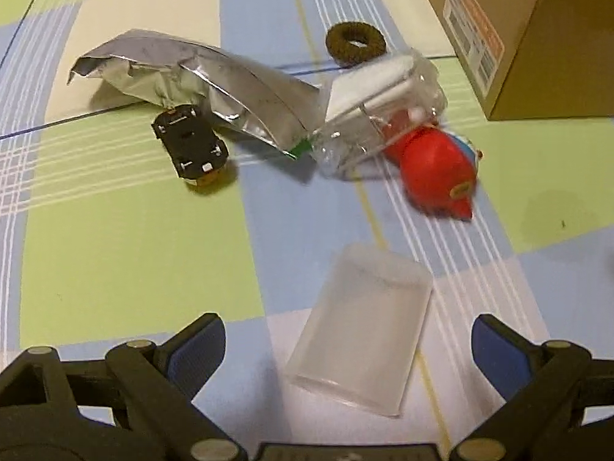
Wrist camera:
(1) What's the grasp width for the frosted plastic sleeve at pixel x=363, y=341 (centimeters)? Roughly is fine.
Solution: approximately 6 cm
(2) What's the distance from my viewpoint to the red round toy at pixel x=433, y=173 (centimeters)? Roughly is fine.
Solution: approximately 24 cm
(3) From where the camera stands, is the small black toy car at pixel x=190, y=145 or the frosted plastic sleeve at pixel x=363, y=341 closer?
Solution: the frosted plastic sleeve
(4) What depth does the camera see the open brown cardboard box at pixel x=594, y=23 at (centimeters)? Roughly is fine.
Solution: approximately 24 cm
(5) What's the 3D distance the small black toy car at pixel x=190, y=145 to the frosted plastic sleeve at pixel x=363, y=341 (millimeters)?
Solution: approximately 150 mm
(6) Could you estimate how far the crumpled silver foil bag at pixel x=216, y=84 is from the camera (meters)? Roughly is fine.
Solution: approximately 0.24 m
